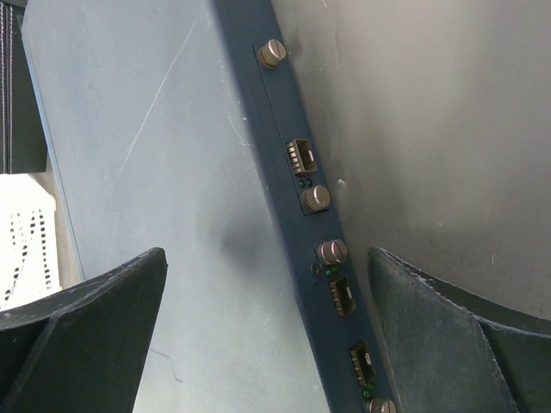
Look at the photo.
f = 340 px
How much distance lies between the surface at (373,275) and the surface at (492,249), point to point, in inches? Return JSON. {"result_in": 1.8}
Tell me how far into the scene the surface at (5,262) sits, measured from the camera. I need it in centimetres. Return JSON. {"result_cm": 46.8}
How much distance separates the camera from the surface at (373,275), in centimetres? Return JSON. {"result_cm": 14.2}
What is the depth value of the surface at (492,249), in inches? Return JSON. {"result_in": 4.6}
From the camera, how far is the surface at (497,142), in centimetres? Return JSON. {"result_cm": 11.1}
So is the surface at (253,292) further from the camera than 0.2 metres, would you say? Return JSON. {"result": false}
